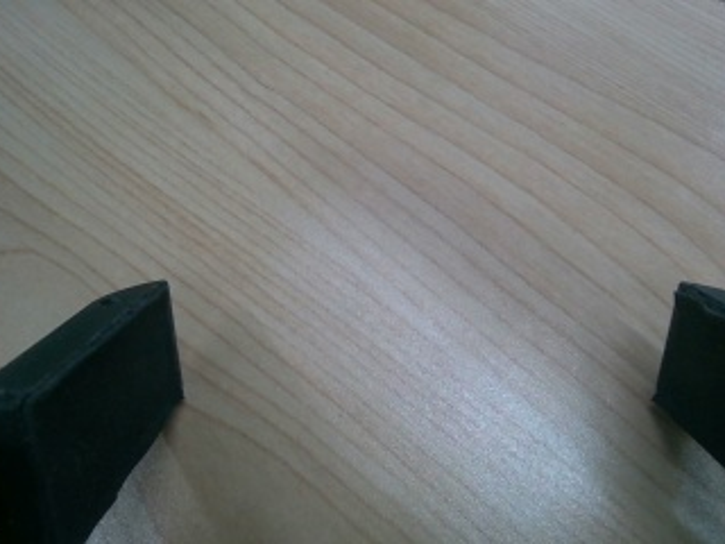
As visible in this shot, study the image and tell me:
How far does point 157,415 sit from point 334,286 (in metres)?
0.044

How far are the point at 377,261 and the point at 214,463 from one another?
0.052 meters

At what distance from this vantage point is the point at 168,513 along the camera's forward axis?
0.292 feet

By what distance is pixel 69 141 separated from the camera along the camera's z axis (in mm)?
127

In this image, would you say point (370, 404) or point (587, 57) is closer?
point (370, 404)

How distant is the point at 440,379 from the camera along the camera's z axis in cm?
9.9

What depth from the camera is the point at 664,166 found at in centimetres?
11.9

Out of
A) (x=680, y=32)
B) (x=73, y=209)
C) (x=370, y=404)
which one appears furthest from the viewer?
(x=680, y=32)

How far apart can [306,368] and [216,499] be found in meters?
0.029

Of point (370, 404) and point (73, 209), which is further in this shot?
point (73, 209)

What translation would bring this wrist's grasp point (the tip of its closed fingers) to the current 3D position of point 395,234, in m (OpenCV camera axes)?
(-0.004, -0.015, 0.001)

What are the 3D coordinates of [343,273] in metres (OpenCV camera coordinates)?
(-0.004, 0.000, 0.109)

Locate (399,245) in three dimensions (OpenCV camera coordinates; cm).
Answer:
(0.8, -0.6, 11.2)

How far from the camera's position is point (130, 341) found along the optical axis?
0.233 feet

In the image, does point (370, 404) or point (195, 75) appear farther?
point (195, 75)

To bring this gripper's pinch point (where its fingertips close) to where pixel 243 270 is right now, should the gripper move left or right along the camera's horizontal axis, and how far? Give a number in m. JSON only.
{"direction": "left", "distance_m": 0.038}

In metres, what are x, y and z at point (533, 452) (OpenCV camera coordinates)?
(0.032, 0.034, 0.092)

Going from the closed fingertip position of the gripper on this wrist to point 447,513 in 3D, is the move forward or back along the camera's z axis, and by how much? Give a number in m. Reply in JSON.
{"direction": "back", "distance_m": 0.024}

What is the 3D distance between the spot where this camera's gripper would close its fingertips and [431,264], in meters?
0.010

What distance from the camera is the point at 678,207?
114 mm

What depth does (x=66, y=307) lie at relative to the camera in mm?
106

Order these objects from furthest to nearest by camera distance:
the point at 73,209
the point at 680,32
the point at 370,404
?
the point at 680,32 > the point at 73,209 > the point at 370,404

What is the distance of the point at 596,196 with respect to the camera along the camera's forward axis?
0.381 feet

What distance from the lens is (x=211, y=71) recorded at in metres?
0.137

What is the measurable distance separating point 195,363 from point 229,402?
0.44 inches

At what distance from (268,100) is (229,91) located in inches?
0.44

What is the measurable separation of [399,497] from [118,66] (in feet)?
0.437
